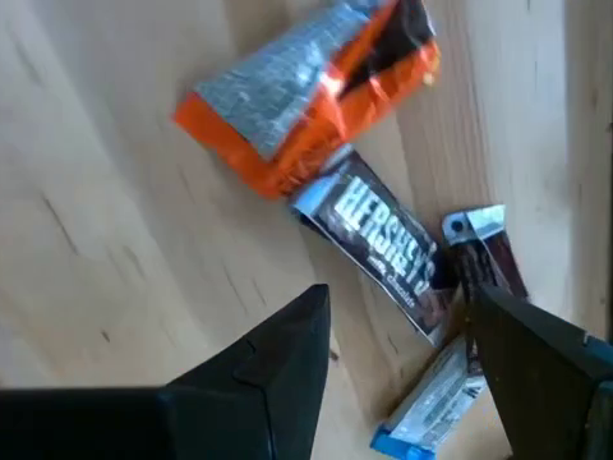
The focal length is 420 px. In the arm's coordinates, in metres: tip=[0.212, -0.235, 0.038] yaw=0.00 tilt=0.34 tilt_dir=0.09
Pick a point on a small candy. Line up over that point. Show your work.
Small candy: at (379, 243)
Where the gripper would land: (366, 253)
Gap right in the picture: about 0.005 m
Gap up in the picture: about 0.003 m
Picture right, in the arm's axes = (cos(yaw), sin(yaw)) = (cos(0.00), sin(0.00)) = (1.000, 0.000)
Picture up, in the arm's axes = (-sin(yaw), cos(yaw)) = (0.000, 1.000)
Move = gap right * picture right + gap up * picture up = 0.005 * (1.000, 0.000) + 0.003 * (0.000, 1.000) = (0.005, 0.003) m
New position = tip + move = (0.212, -0.235) + (0.005, 0.003) = (0.217, -0.232) m
Distance to move = sqrt(0.005^2 + 0.003^2) = 0.006 m
Lined up before the move (within 0.02 m)? 0.006 < 0.02, so yes
